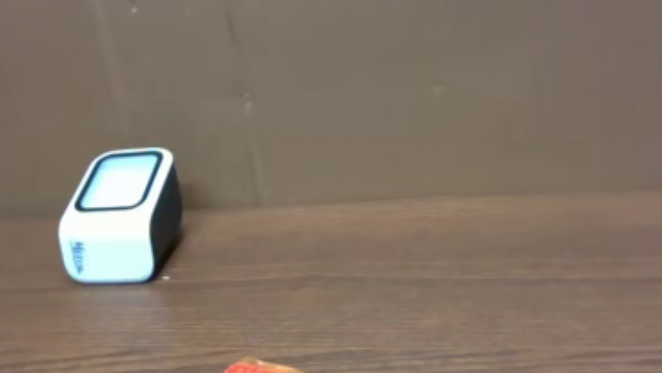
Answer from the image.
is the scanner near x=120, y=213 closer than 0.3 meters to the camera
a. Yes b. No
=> b. No
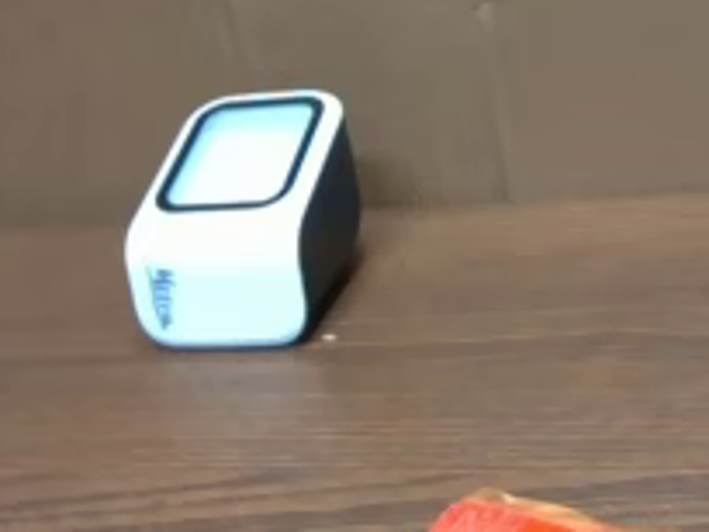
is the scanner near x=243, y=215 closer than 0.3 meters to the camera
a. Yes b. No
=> b. No
